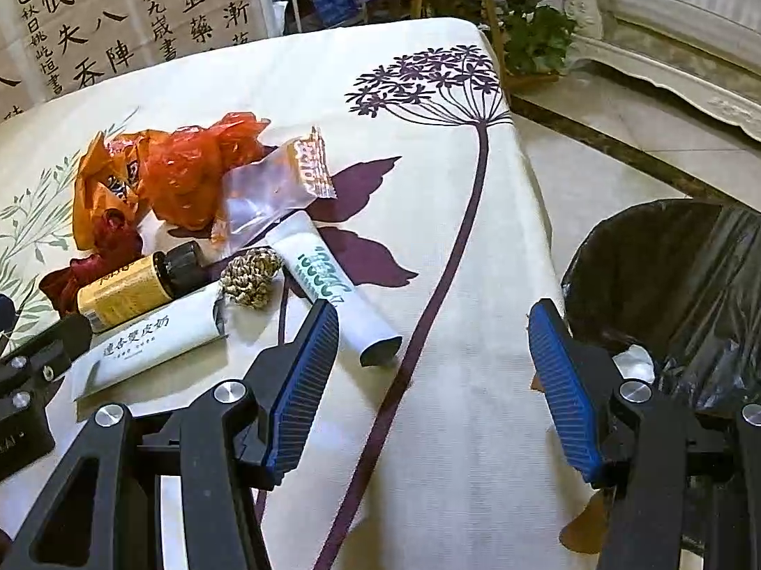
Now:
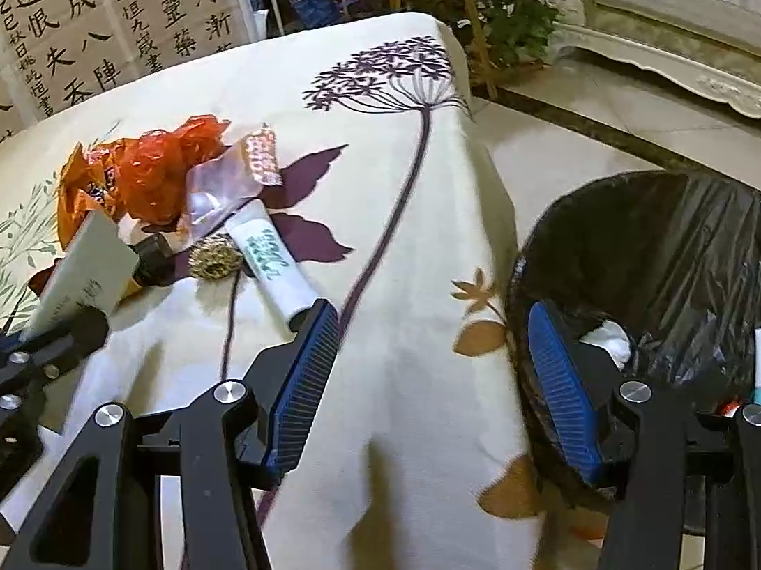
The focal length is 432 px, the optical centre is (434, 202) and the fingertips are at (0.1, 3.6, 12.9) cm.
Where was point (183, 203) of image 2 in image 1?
[219, 208]
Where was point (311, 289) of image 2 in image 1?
[378, 317]
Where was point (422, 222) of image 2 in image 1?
[487, 248]
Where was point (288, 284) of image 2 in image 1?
[355, 313]
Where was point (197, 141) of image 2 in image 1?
[235, 140]
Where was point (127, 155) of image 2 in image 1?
[157, 151]
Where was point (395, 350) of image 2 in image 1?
[471, 386]
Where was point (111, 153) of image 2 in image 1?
[135, 145]
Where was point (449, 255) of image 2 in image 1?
[518, 286]
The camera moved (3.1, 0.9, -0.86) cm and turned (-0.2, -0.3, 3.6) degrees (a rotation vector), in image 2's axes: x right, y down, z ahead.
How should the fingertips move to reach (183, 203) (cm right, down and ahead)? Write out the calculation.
Match in image 1: (219, 208)
Lens distortion: too large to triangulate
Estimated depth ≈ 21.3 cm
Right of the camera ≈ -14.1 cm
Down from the camera ≈ 0.1 cm
Offset = (right, down, depth) - fingertips = (-14.1, 0.1, 21.3) - (0.1, 3.6, 12.9) = (-14.2, -3.5, 8.4) cm
Between the fingers? no
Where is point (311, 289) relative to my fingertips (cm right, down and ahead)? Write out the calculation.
Match in image 1: (378, 317)
Lens distortion: small
Corrected for the turn = (378, 317) rotated by (0.2, 0.3, -3.6) degrees = (388, 319)
Parallax in x = 388 - 311 = 77 px
Pixels from centre = 388 - 434 = -46 px
Depth = (focal length · move right - pixels from centre · move ahead) / parallax = (432 · 3.1 - (-46) · (-0.86)) / 77 = (1339.2 - 39.56) / 77 = 1299.64 / 77 = 16.9 cm
Right of the camera ≈ -5.0 cm
Down from the camera ≈ 3.6 cm
Offset = (right, down, depth) - fingertips = (-5.0, 3.6, 16.9) - (0.1, 3.6, 12.9) = (-5.1, 0.0, 4.0) cm
Between the fingers? no
